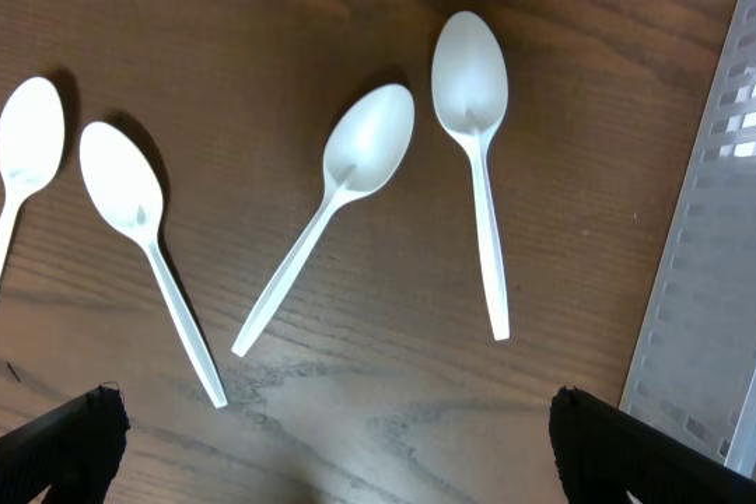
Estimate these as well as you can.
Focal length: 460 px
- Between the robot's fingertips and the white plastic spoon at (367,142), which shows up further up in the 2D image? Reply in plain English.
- The white plastic spoon at (367,142) is further up in the 2D image.
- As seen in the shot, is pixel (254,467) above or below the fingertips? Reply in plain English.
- Pixel (254,467) appears below the fingertips in the shot.
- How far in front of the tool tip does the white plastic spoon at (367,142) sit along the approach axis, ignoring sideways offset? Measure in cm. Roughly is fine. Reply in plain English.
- 16 cm or so.
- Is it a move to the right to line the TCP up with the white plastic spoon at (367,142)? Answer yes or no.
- yes
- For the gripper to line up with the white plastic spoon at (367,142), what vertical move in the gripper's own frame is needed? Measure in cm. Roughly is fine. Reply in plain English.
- That's 2 cm up, gripper frame.
